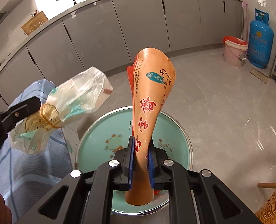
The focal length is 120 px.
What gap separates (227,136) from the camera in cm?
53.2

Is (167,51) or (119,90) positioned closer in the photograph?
(119,90)

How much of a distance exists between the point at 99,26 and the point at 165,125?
0.95 meters

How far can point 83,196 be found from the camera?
56 mm

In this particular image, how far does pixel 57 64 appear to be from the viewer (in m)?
0.89

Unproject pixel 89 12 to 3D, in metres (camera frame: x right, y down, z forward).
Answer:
(-0.374, -0.766, 0.665)

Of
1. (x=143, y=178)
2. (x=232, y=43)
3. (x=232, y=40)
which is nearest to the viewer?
(x=143, y=178)

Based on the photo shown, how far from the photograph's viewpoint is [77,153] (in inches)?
8.74

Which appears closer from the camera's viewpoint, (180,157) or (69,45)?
(180,157)

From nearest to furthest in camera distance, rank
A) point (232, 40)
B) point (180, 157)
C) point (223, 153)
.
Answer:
point (180, 157)
point (223, 153)
point (232, 40)

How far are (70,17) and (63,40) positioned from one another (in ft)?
0.69

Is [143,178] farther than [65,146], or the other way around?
[65,146]

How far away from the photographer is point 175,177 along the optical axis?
0.207 feet

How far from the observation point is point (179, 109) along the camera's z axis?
735 millimetres

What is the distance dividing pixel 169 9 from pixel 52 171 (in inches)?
48.39

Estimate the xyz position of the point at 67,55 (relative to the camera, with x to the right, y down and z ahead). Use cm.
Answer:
(-61.5, -48.4, 86.8)

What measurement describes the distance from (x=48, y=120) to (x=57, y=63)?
108.7cm

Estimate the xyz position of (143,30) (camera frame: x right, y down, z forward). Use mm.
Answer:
(47, -693, 888)

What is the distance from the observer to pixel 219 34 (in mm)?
997

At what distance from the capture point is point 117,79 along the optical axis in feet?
3.59

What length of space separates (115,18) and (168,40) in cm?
52.5

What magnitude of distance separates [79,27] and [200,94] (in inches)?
41.56

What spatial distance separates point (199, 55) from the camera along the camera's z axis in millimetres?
1092
